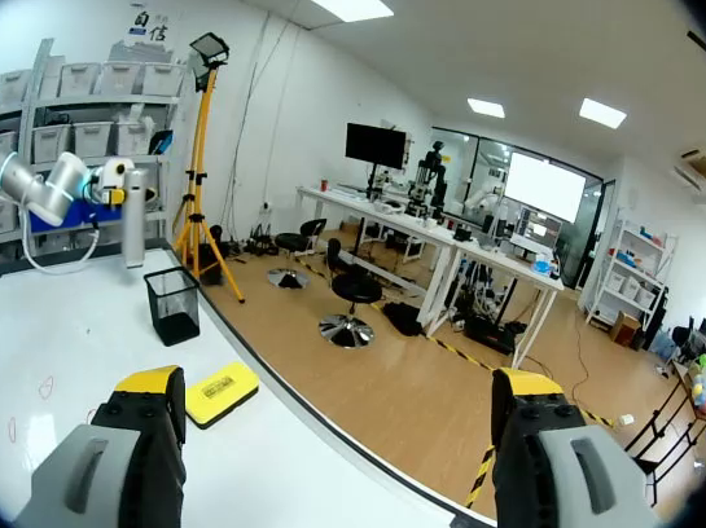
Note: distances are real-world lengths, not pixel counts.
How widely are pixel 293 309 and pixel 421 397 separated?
1.077 meters

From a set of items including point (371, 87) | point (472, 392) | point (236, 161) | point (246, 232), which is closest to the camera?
point (472, 392)

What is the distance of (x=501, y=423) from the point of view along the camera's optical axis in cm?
7.0

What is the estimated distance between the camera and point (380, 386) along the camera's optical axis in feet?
4.594

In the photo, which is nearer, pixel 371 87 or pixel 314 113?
pixel 314 113

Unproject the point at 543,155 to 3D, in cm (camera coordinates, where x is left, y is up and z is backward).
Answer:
(-386.7, 211.3, -419.3)

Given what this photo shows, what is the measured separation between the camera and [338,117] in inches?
130.14

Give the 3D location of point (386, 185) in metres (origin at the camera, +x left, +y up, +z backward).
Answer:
(-0.440, 1.005, -3.404)

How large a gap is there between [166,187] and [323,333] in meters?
1.592

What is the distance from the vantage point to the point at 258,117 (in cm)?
244.7

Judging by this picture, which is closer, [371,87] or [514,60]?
[514,60]

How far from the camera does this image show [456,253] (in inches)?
71.29

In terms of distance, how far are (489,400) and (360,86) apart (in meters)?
4.027

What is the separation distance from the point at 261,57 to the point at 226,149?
1087 millimetres

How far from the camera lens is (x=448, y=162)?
17.757 feet

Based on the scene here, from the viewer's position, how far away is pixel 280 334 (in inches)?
64.39

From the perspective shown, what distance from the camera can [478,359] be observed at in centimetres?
179.0
